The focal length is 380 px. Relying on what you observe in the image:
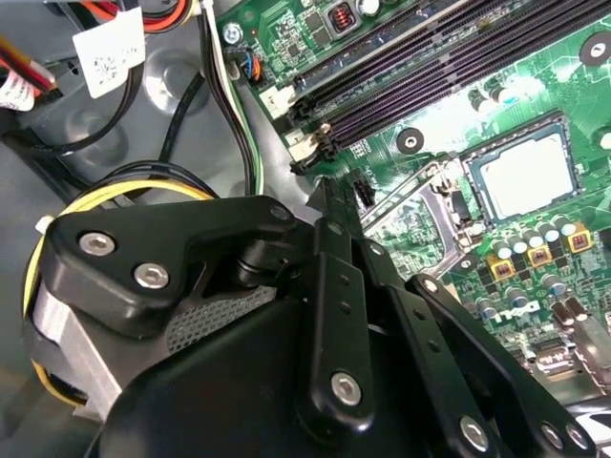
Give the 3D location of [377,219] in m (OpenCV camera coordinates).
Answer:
(0.036, -0.003, 0.186)

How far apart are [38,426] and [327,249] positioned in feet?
0.41

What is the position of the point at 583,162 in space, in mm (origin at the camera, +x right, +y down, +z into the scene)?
(124, -29, 166)

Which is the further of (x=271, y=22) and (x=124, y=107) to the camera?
(x=271, y=22)

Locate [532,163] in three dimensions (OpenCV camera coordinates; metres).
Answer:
(0.097, -0.027, 0.160)

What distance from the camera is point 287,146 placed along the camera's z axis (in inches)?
6.68

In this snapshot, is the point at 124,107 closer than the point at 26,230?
Yes

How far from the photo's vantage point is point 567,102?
6.03 inches

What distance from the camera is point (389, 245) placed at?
0.19 metres

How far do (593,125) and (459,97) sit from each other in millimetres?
59

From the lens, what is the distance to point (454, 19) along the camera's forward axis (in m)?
0.14

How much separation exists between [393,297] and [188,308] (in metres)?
0.05

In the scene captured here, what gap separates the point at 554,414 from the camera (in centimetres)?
8.6

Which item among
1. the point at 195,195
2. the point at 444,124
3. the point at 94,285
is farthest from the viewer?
the point at 444,124

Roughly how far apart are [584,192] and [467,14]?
0.331 feet

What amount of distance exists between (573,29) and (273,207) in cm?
13.1

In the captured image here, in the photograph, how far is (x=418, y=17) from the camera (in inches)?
5.14

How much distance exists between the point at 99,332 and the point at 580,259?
21.8cm

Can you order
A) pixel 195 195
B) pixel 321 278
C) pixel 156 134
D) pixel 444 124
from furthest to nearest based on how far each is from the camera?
pixel 156 134 → pixel 444 124 → pixel 195 195 → pixel 321 278

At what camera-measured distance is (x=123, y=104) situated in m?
0.10

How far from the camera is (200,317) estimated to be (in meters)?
0.09

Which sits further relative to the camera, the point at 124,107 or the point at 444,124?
the point at 444,124

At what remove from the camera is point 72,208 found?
11.8cm
